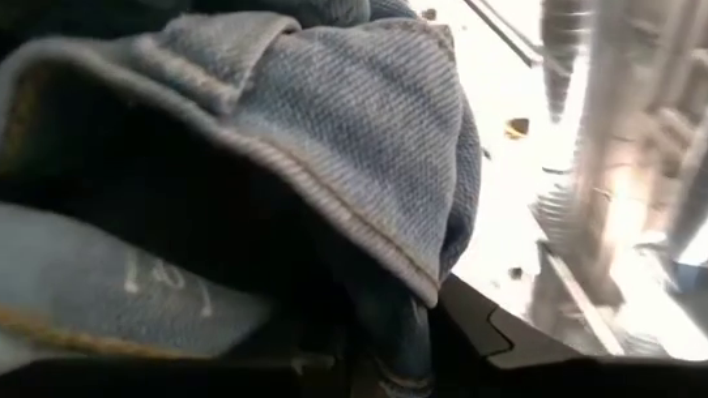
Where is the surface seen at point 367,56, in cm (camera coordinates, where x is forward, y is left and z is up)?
(7.1, -0.2, 2.4)

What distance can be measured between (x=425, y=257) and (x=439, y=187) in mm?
12

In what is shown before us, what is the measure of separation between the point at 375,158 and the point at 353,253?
0.016 m

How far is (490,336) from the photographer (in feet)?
0.209

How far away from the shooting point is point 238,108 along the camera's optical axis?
67 mm

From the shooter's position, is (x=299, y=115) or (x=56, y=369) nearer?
(x=56, y=369)

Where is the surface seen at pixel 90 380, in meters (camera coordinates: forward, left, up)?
(0.033, 0.022, -0.015)

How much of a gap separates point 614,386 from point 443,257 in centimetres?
4.4

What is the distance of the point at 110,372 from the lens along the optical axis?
0.033m

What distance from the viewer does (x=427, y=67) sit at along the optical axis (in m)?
0.073

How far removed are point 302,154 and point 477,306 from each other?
0.130 feet

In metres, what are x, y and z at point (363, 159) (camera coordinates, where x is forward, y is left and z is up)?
(0.069, -0.001, 0.006)

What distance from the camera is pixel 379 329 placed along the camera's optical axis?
0.074 metres

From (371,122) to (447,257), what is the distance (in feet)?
0.097

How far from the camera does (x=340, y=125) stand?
6.8cm

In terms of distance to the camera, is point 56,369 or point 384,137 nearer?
point 56,369

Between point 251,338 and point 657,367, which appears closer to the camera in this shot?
point 657,367

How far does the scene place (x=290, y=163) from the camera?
0.064 m

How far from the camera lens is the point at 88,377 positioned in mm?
33

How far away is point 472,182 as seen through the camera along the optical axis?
8.3 centimetres
